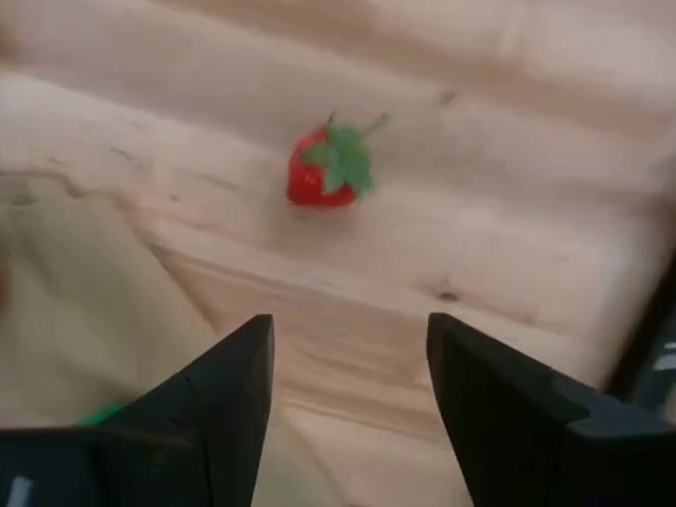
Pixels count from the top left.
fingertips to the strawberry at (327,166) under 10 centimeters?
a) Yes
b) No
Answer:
a
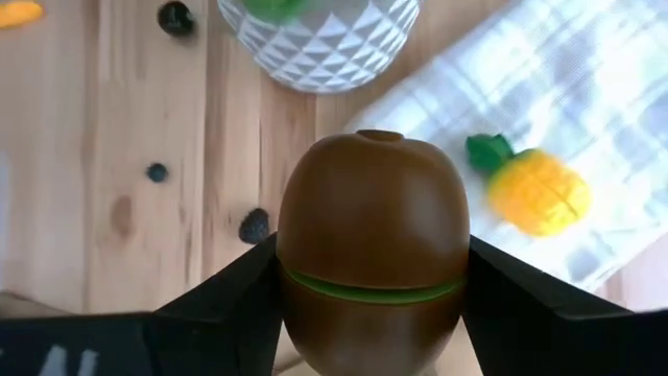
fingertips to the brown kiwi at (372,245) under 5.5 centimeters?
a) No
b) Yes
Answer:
b
